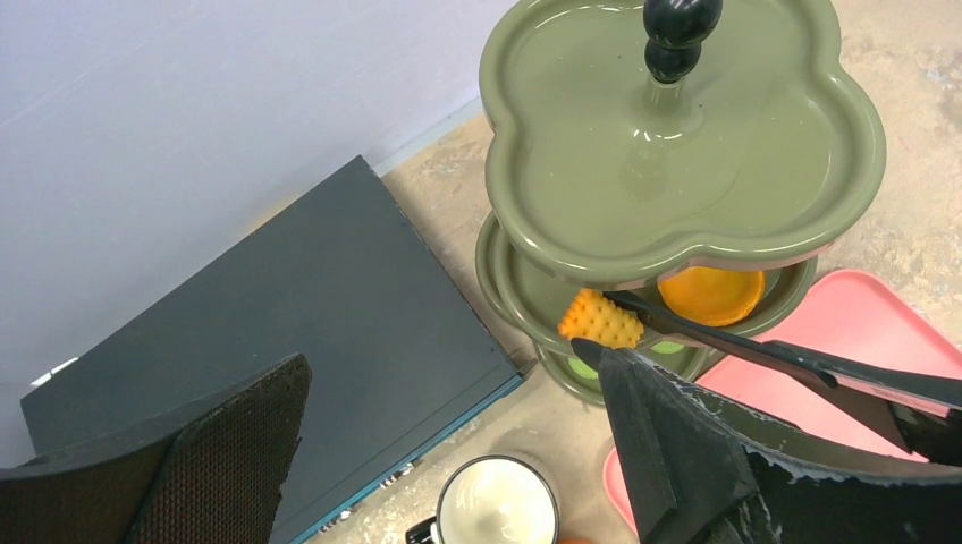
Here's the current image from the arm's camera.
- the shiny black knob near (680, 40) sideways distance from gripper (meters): right by 0.08
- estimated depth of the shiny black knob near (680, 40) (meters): 0.19
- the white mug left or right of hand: right
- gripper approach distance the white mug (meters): 0.04
